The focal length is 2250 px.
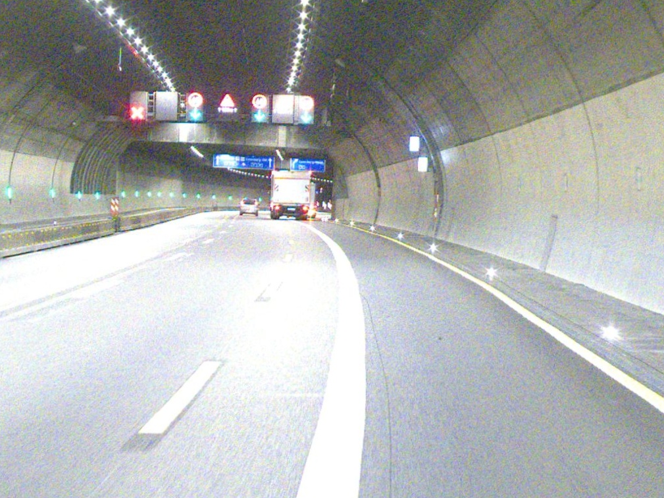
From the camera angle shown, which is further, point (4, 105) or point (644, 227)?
point (4, 105)

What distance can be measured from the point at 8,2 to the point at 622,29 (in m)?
34.4

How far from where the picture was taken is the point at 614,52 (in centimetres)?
3285

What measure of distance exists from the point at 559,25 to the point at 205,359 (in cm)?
1821

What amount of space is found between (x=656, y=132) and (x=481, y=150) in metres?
37.1

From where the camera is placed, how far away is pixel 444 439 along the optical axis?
13.6m

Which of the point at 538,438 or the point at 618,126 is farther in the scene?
the point at 618,126

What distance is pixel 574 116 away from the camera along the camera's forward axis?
41.7 m

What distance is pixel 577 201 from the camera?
43.0m

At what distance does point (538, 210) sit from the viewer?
51.2m

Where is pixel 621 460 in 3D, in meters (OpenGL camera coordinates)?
(1.62, -1.18, -12.60)

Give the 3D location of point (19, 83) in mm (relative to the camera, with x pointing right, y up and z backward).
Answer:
(-10933, 5750, -79522)

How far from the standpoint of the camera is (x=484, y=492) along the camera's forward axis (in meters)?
11.2

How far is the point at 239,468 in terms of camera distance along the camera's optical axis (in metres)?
12.3

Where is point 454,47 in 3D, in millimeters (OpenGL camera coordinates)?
(3078, 5040, -56518)

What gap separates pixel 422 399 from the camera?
1601 cm

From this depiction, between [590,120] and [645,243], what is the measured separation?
7090mm

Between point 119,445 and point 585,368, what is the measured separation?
6.33 meters

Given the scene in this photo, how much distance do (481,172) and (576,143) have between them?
26.4m

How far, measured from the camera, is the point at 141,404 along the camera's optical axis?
15.7 m

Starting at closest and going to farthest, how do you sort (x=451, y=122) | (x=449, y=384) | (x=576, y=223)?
(x=449, y=384), (x=576, y=223), (x=451, y=122)

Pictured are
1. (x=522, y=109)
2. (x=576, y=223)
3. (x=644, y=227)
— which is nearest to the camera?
(x=644, y=227)
